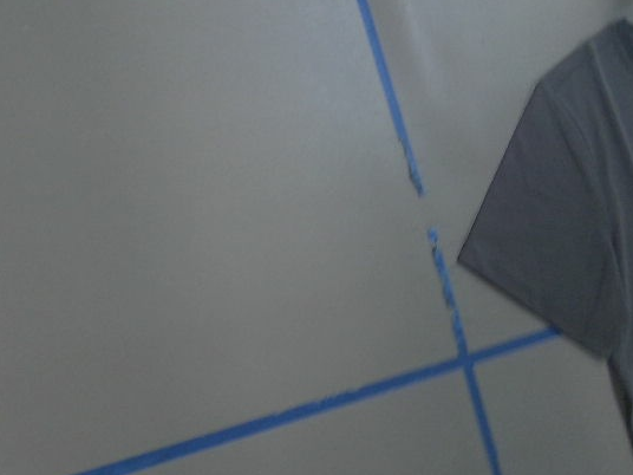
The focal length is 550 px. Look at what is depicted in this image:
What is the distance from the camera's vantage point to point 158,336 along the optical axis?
1.315ft

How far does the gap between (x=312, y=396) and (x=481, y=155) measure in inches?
10.88

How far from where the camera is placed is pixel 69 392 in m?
0.374

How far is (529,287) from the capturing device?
0.509 meters

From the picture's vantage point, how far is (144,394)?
0.389 metres

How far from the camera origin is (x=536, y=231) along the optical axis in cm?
52.6

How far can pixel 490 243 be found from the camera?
19.98 inches

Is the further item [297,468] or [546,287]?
[546,287]

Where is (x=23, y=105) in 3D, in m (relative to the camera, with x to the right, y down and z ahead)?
(-0.222, -0.100, 0.408)

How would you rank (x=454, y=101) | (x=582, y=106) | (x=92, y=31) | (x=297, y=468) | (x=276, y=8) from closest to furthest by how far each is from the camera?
(x=297, y=468) → (x=92, y=31) → (x=276, y=8) → (x=454, y=101) → (x=582, y=106)

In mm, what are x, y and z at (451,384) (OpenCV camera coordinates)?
(113, 123, 463)

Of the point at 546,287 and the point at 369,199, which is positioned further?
the point at 546,287

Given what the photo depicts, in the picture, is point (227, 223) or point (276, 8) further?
point (276, 8)

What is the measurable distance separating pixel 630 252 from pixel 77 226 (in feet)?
1.676

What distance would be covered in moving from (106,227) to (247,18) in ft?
0.733

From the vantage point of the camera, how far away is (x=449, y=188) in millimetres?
508

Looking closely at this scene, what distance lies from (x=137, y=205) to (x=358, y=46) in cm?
25.2

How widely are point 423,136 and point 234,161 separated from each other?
0.592 feet

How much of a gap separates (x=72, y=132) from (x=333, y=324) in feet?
0.827

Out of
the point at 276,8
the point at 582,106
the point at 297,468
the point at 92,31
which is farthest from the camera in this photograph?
the point at 582,106

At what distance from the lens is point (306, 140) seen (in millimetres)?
474

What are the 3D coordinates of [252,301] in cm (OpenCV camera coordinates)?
(-5.0, 5.0, 42.8)

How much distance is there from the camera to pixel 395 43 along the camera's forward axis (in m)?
0.527
